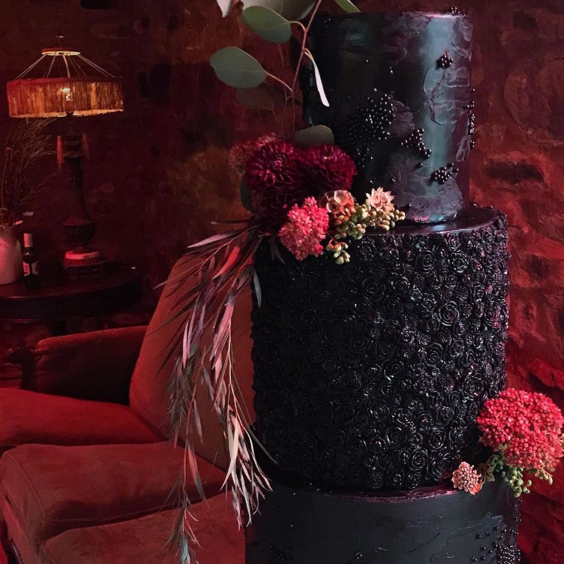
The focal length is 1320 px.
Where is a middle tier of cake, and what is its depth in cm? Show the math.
Location: (382, 352)
Endpoints: (277, 469), (503, 217)
Apparent size = √((503 − 277)² + (469 − 217)²) = 338 px
Actual size ≈ 29.7 cm
Depth = focal length × actual size / apparent size = 1320 × 29.7 / 338 = 116.0 cm
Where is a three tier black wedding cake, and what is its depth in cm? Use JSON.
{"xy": [386, 401], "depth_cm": 115.5}
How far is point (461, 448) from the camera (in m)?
1.190
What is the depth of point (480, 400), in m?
1.192
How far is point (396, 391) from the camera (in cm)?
115.4
